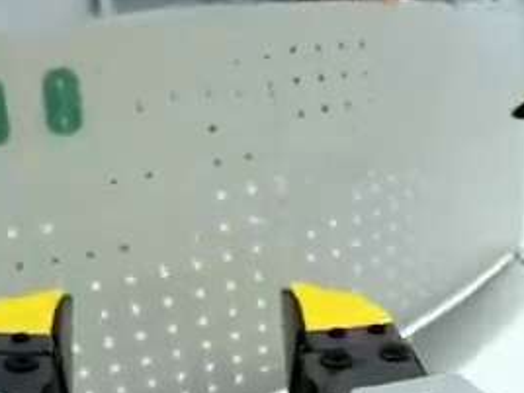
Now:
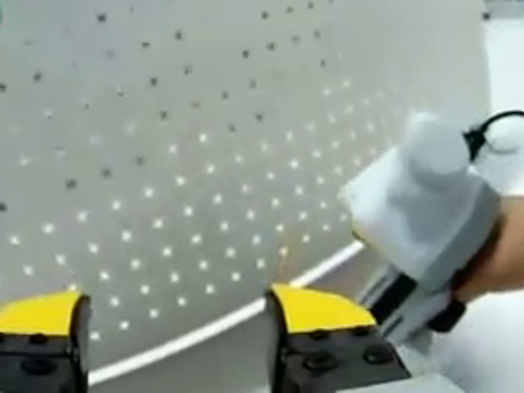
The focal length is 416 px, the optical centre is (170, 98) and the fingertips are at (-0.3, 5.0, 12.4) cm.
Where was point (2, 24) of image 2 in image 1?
[84, 129]
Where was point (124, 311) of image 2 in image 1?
[132, 380]
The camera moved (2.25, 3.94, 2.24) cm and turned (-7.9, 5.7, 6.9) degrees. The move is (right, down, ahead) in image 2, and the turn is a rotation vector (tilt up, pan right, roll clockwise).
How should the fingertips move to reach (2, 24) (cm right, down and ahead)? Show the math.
Same point in image 1: (84, 129)
Lens distortion: too large to triangulate
Estimated depth ≈ 25.4 cm
Right of the camera ≈ -11.0 cm
Down from the camera ≈ -4.8 cm
From the fingertips = (right, down, depth) - fingertips = (-11.0, -4.8, 25.4) - (-0.3, 5.0, 12.4) = (-10.7, -9.8, 13.0) cm
Between the fingers? no
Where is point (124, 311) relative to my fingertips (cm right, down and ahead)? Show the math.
Same point in image 1: (132, 380)
Lens distortion: too large to triangulate
Estimated depth ≈ 29.9 cm
Right of the camera ≈ -3.7 cm
Down from the camera ≈ 17.0 cm
From the fingertips = (right, down, depth) - fingertips = (-3.7, 17.0, 29.9) - (-0.3, 5.0, 12.4) = (-3.4, 12.0, 17.5) cm
Between the fingers? no
